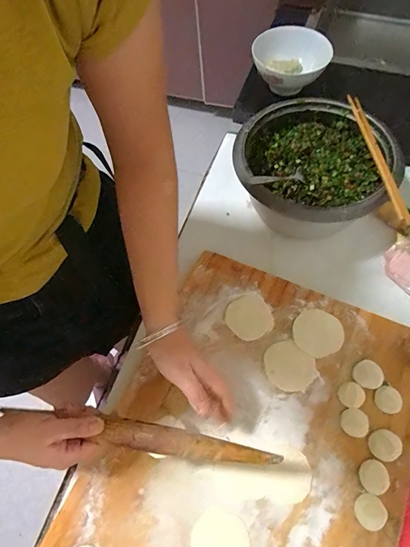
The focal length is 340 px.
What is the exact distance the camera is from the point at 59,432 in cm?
36.5

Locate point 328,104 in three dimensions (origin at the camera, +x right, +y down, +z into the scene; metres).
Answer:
(0.216, -0.296, 0.596)

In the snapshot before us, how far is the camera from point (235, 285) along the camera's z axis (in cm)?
54.5

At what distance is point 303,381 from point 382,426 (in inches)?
4.28

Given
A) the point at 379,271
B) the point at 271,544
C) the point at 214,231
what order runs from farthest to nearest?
1. the point at 214,231
2. the point at 379,271
3. the point at 271,544

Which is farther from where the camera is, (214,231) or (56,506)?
(214,231)

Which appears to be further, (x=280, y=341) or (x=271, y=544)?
(x=280, y=341)

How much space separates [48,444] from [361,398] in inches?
15.15

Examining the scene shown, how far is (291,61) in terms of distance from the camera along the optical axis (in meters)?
0.686

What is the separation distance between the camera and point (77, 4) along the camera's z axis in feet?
0.695

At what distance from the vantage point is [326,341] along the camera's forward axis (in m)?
0.490

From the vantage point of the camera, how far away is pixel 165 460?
1.431 feet

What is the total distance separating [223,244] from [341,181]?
0.774 feet

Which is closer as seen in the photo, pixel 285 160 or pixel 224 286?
pixel 224 286

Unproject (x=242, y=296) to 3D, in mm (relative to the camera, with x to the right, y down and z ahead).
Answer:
(59, 35, 532)

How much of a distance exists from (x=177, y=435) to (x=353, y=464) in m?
0.230

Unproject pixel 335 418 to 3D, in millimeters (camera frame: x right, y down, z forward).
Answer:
(170, 190, 445)

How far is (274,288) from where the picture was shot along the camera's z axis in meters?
0.542

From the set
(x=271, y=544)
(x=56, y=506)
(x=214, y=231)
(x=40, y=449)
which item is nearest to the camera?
(x=40, y=449)

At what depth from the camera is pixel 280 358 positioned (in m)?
0.485

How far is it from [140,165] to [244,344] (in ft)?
0.946

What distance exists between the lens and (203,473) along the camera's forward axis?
42.9 centimetres

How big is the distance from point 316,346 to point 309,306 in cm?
6.4
